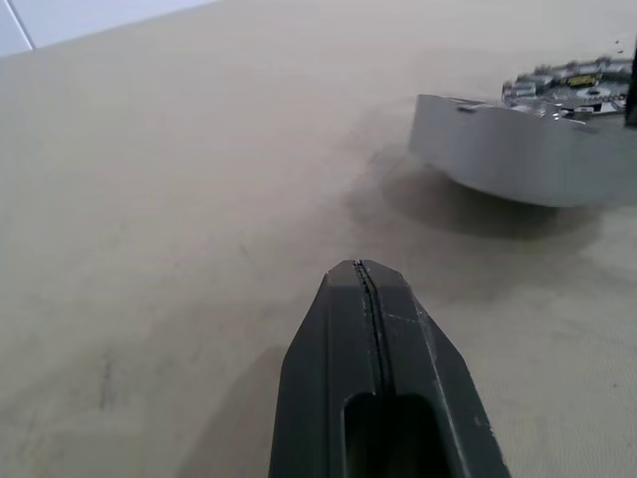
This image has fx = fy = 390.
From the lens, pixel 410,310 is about 7 centimetres away.
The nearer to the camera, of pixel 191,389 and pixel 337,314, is pixel 337,314.
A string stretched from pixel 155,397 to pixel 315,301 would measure 8 centimetres.
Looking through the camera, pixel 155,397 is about 13 centimetres away.
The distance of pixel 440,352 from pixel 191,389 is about 9 centimetres.
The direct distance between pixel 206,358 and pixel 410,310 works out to 9 centimetres.
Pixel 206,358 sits 13 centimetres from the camera.
